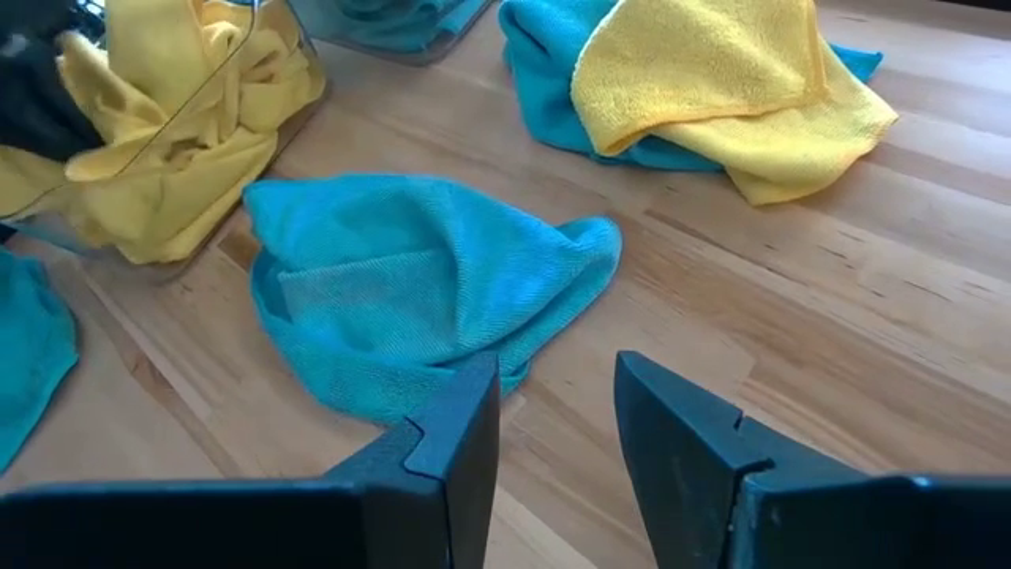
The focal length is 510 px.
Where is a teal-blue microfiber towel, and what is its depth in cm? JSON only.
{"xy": [408, 275], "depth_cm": 31.1}
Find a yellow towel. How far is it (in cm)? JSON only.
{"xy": [714, 73], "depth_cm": 29.2}
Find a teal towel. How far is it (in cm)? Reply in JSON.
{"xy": [37, 321], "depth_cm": 37.6}
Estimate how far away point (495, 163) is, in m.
0.36
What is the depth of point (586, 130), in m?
0.31
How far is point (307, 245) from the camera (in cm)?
33.2
